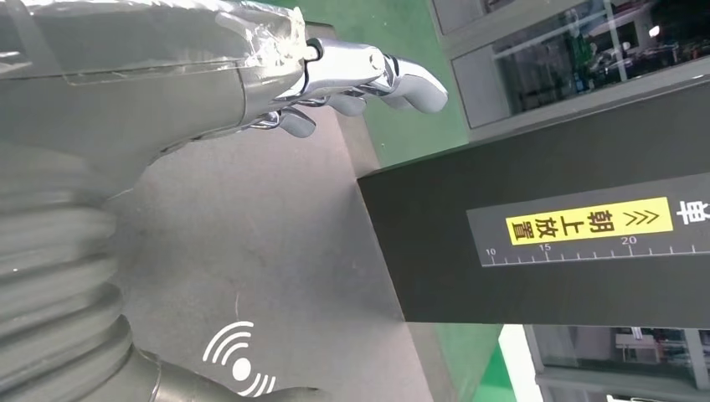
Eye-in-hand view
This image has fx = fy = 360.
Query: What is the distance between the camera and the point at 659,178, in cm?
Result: 20.6 cm
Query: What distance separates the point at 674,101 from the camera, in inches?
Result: 7.6 in
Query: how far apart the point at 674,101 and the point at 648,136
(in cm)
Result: 2.0 cm
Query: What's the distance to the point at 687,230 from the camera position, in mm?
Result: 206 mm
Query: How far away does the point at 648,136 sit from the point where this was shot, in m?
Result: 0.203 m
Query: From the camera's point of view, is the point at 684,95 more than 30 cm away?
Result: No
